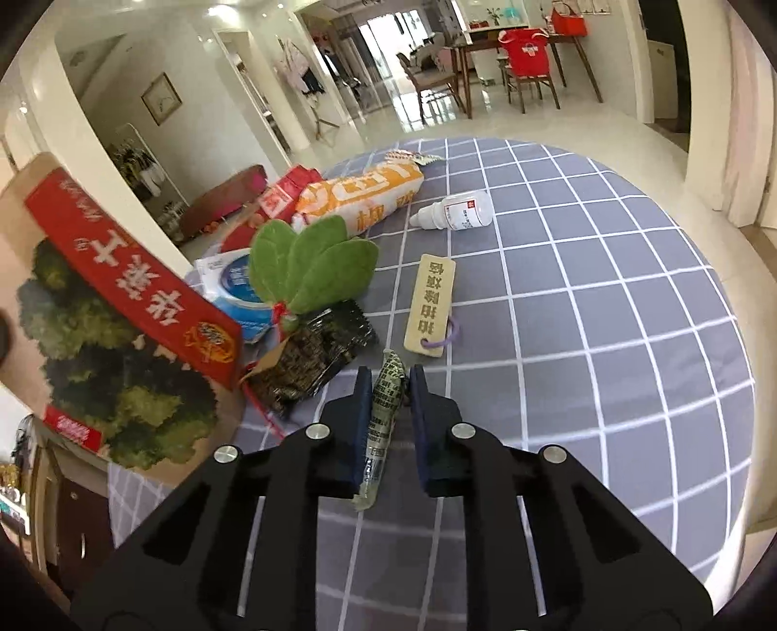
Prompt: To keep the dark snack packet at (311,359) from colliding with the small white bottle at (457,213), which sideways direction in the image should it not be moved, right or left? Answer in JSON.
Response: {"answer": "right"}

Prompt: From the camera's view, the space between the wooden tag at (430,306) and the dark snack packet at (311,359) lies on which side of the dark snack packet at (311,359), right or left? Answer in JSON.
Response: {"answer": "right"}

